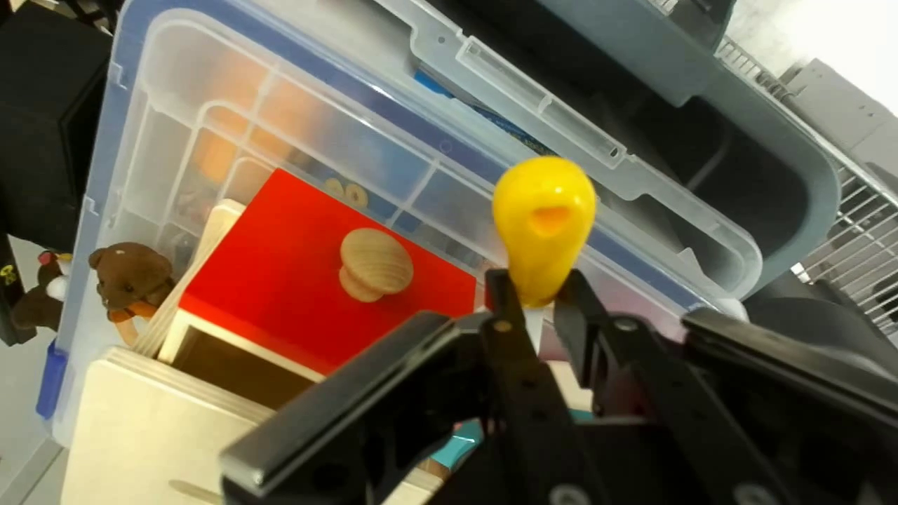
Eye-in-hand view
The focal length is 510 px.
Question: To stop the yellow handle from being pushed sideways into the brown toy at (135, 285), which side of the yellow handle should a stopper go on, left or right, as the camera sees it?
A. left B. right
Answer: A

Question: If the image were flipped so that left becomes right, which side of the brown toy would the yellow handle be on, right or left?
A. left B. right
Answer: A

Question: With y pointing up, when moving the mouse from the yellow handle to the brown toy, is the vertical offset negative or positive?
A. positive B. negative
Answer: B

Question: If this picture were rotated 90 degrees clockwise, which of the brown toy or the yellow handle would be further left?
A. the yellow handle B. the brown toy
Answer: B

